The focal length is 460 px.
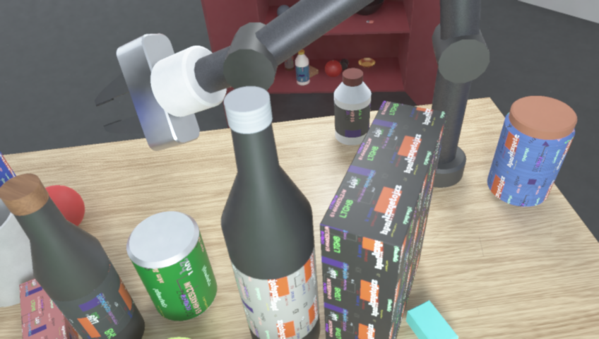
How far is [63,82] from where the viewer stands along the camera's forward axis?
2444mm

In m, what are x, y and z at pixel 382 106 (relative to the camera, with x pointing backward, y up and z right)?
(-0.425, 0.058, 0.077)

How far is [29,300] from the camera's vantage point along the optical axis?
0.505 metres

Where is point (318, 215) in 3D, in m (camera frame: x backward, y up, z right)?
(-0.622, -0.063, 0.025)

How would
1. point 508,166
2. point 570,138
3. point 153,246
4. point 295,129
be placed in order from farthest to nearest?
1. point 295,129
2. point 508,166
3. point 570,138
4. point 153,246

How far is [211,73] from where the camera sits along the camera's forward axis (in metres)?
0.512

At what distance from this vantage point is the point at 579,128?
6.226 ft

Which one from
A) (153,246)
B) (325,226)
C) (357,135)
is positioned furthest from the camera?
(357,135)

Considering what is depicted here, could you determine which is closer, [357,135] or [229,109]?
[229,109]

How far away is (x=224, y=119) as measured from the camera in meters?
2.104

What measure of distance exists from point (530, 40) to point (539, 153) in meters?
2.237

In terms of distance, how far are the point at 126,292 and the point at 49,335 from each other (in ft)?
0.293

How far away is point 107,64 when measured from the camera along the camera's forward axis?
2561 millimetres

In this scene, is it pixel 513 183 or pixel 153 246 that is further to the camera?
pixel 513 183

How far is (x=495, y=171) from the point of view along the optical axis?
0.606m

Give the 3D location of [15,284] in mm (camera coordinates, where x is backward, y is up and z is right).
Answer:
(-534, -133, -330)

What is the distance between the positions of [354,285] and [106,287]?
0.779 ft

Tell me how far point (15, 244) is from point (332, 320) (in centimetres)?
36.7

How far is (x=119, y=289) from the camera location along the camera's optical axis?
1.492 feet

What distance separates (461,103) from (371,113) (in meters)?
0.233

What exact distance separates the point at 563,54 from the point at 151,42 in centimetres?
237.5

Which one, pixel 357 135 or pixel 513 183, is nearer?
pixel 513 183

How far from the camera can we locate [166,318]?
0.516 m
